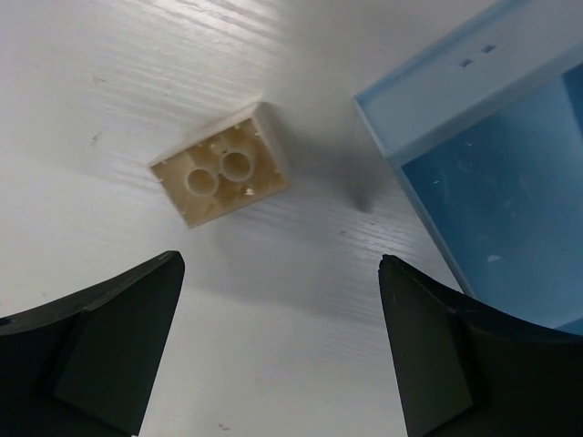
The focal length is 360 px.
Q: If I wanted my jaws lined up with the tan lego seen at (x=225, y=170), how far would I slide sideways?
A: Left by 2.0 centimeters
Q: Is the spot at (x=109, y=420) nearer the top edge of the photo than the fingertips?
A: No
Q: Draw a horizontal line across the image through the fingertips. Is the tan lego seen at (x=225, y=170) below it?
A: No
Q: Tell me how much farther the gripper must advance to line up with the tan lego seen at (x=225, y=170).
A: 2.1 centimeters
